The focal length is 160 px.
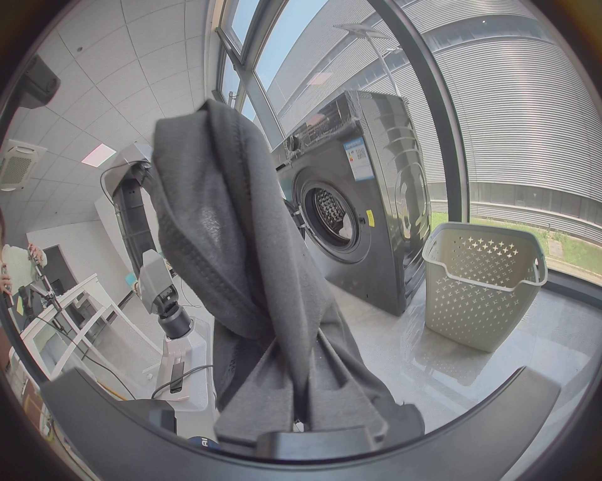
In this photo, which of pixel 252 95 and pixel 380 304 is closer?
pixel 380 304

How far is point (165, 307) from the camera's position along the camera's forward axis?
1.071 feet

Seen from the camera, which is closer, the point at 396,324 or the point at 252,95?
the point at 396,324

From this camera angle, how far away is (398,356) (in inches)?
18.92

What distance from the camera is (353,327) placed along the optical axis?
2.259 ft

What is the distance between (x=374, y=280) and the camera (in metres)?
0.625

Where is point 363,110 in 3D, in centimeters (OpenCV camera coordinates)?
(16.3, -33.7, 33.8)

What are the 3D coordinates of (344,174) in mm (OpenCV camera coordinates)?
(134, -203, 474)

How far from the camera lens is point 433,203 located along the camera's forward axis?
2.154 ft

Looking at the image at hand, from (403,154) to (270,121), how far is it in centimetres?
162.9

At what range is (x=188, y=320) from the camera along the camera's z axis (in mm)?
384

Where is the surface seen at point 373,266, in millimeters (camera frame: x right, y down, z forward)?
(276, 99, 589)

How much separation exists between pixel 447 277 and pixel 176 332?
0.774 metres

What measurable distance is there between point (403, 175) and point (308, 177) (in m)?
0.355

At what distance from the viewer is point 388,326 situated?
61.0 cm

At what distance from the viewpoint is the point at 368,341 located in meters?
0.594

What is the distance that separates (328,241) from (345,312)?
14.91 inches

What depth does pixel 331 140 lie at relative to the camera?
0.427 metres

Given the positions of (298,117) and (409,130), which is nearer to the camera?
(409,130)

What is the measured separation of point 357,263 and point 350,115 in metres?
0.540

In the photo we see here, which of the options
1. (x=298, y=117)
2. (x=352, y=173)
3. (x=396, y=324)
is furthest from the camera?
(x=298, y=117)

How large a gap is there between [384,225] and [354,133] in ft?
0.894

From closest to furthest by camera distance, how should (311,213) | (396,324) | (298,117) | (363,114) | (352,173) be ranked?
(363,114), (352,173), (396,324), (311,213), (298,117)
